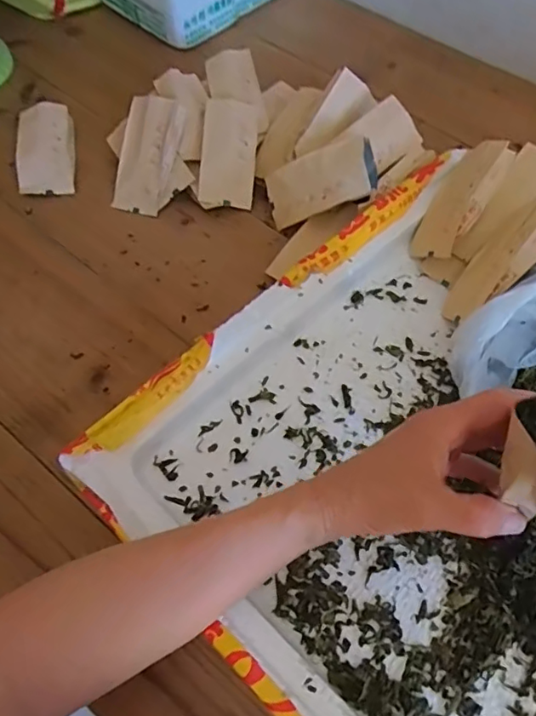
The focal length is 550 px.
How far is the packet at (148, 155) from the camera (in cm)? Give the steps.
Endpoints: (160, 96), (142, 215)
Physical span ≈ 12.1 cm
Span in pixels = √((160 − 142)² + (215 − 96)²) = 120 px
Depth = focal length × physical span ÷ span in pixels = 550 × 12.1 ÷ 120 = 55.5 cm
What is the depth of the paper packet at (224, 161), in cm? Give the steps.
Endpoints: (232, 99), (223, 207)
Physical span ≈ 10.9 cm
Span in pixels = √((232 − 223)² + (207 − 99)²) = 108 px
Depth = focal length × physical span ÷ span in pixels = 550 × 10.9 ÷ 108 = 55.5 cm
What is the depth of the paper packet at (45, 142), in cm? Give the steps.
Endpoints: (45, 101), (45, 195)
Physical span ≈ 9.9 cm
Span in pixels = 195 − 101 = 94 px
Depth = focal length × physical span ÷ span in pixels = 550 × 9.9 ÷ 94 = 57.9 cm
